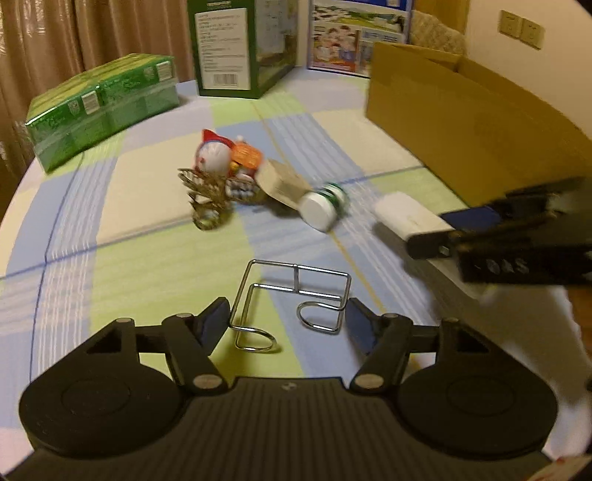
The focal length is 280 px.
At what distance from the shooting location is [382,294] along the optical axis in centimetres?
19.6

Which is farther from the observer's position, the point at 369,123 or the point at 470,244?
the point at 369,123

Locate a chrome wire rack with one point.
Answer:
(298, 289)

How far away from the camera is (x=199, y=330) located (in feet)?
0.332

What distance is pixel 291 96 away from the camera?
44.9 cm

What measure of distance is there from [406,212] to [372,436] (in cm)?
18.6

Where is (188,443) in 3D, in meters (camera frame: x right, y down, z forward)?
(-0.019, 0.040, 0.039)

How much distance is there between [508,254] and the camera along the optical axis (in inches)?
3.60

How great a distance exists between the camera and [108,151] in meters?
0.332

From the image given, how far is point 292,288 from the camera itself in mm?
200

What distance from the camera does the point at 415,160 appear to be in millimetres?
323

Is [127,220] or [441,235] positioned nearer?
[441,235]

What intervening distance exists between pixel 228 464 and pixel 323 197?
206 mm

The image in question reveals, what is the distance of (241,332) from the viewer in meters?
0.175

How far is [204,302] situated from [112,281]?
88 millimetres

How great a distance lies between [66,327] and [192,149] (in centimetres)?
25.5

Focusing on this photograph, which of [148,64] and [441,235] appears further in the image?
[148,64]

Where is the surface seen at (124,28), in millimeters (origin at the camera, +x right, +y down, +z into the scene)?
(-759, -955, 835)
